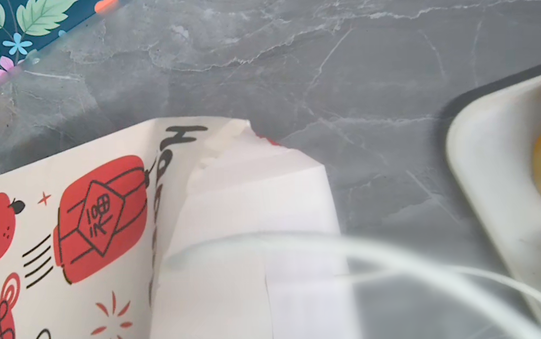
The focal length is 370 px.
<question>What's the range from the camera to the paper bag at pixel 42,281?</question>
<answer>14.1 centimetres</answer>
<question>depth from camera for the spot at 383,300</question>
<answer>26.3 centimetres</answer>
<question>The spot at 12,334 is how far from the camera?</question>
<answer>13.7 centimetres</answer>
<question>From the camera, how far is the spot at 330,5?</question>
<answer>34.2 centimetres</answer>
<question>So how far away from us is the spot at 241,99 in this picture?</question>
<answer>32.6 centimetres</answer>
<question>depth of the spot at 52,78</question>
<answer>37.5 centimetres</answer>
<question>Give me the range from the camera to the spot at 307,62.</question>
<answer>32.8 centimetres</answer>
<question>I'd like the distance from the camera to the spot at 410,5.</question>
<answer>33.0 centimetres</answer>
